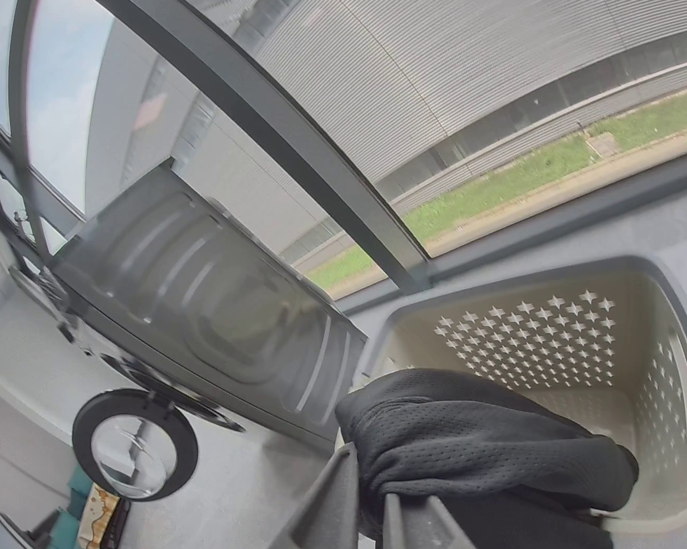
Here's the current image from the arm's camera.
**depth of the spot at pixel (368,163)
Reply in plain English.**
The spot at pixel (368,163) appears at a camera distance of 76.8cm.

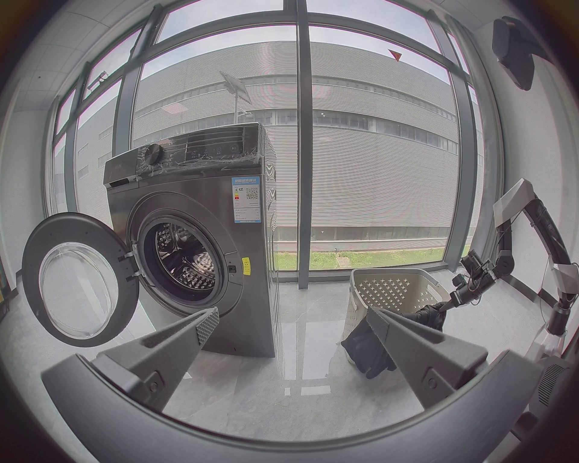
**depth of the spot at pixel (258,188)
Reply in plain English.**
The spot at pixel (258,188) appears at a camera distance of 35.2cm.

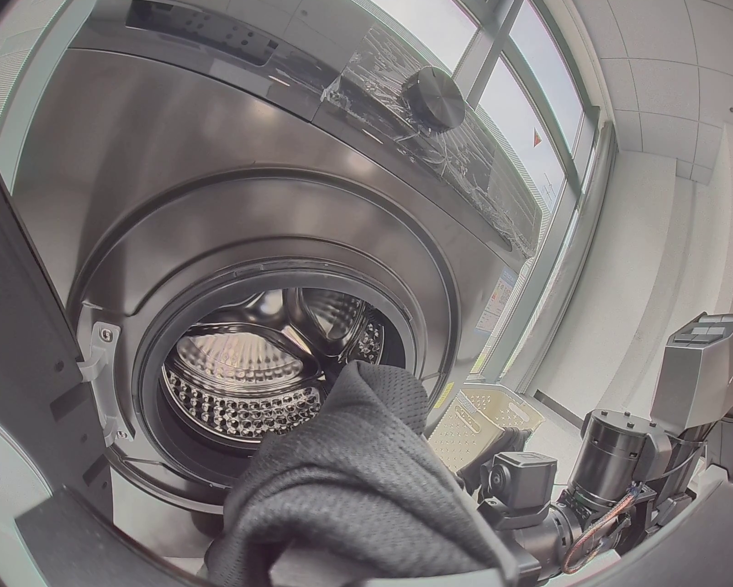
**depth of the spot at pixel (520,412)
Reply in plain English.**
The spot at pixel (520,412) appears at a camera distance of 79.0cm.

